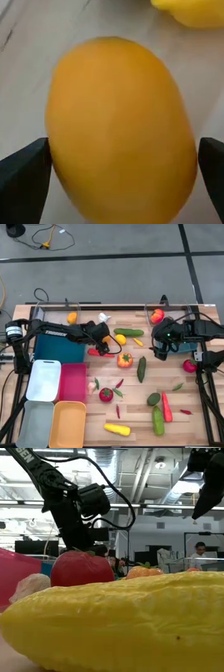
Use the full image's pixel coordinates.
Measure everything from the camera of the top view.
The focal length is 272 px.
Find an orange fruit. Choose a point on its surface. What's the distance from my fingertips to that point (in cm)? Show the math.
Where the fingertips would meet: at (125, 152), depth ≈ 11.0 cm
Orange fruit: at (118, 140), depth ≈ 8.6 cm
Ahead = object depth - fingertip depth = 8.6 - 11.0 = -2.4 cm
Right of the fingertips ≈ -0.4 cm
Down from the fingertips ≈ -0.8 cm
Total distance = √(ahead² + right² + down²) = √((-2.4)² + (-0.4)² + (-0.8)²) = 2.6 cm
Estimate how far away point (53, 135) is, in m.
0.097
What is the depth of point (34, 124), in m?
0.147
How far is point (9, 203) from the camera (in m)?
0.070
